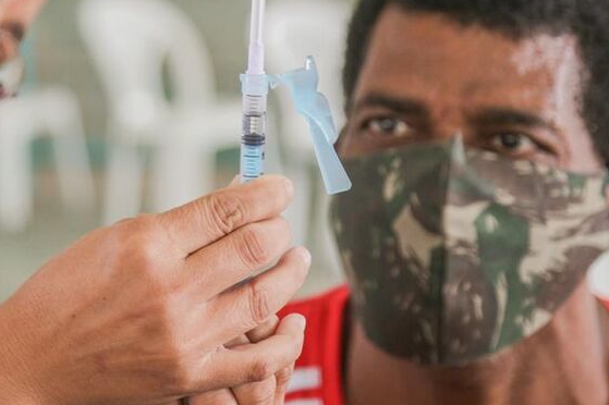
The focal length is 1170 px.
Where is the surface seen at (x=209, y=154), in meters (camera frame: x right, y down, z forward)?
(-0.47, -0.24, 5.74)

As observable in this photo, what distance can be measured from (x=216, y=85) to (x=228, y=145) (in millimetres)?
1250

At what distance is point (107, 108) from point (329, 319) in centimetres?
548

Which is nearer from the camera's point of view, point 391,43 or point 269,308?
point 269,308

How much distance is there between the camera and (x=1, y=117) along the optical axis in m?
5.39

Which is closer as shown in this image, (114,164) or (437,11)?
(437,11)

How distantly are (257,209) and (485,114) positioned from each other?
18.9 inches

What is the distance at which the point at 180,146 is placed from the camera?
4877mm

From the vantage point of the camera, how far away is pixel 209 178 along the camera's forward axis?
6.03m

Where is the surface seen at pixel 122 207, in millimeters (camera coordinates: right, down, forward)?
(-865, 23, 5543)

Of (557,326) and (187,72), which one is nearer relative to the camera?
(557,326)

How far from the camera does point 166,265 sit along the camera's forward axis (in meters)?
0.84

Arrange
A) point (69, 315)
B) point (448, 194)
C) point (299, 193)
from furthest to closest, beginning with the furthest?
point (299, 193) > point (448, 194) > point (69, 315)

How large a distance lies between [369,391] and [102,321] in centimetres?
55

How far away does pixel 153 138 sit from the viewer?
17.5 ft

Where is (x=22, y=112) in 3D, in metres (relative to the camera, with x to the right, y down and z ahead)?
(-1.35, -0.43, 5.54)

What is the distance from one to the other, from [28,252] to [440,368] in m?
3.99

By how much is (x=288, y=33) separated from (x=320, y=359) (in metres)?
3.47

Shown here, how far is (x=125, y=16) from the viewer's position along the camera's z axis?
17.5 ft

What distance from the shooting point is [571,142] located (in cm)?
133

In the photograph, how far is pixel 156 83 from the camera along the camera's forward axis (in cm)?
583

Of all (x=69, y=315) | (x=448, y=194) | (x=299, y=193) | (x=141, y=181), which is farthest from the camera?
(x=141, y=181)

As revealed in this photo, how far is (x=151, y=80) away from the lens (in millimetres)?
5670
